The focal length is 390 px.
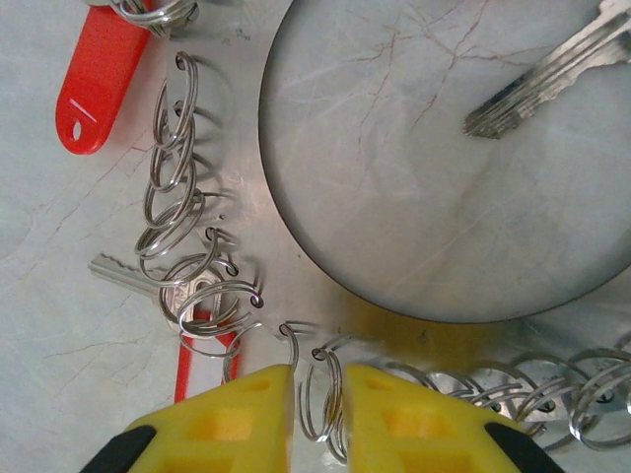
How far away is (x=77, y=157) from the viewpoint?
12.2 cm

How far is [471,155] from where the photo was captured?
0.083m

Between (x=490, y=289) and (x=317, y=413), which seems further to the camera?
(x=317, y=413)

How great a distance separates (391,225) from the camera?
0.093 m

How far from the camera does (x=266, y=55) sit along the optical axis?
0.302 feet

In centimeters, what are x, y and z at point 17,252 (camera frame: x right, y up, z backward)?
(-11.1, -0.6, -14.5)

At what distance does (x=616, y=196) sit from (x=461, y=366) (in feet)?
0.166

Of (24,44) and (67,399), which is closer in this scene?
(24,44)

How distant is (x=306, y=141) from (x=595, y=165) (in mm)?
61

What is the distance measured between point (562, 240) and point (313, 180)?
57mm

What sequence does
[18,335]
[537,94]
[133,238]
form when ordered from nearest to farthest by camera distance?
[537,94]
[133,238]
[18,335]

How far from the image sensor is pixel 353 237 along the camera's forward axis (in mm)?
98

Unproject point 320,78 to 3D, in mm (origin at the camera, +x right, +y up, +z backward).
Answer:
(2, 37, -89)

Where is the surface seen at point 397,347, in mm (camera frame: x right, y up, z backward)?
(23, -29, -101)

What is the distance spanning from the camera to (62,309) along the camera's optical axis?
14.6 centimetres

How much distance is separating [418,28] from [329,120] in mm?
27

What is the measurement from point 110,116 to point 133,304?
0.204 feet

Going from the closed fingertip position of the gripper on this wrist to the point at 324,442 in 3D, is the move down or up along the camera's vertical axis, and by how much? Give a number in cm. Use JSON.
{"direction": "down", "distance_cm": 2.9}

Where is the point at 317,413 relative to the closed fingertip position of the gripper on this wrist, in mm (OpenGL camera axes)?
(1, -18, -25)

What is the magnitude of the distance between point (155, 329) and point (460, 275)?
10.0 centimetres

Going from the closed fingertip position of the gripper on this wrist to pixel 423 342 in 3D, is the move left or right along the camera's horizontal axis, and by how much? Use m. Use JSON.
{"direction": "right", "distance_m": 0.027}

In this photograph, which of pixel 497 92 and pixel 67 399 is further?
pixel 67 399

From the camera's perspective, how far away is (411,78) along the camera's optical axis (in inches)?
3.27

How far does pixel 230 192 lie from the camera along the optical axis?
106 millimetres

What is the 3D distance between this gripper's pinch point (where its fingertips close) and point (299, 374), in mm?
25

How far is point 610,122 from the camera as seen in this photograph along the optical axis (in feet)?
0.241

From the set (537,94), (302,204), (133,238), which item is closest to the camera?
(537,94)
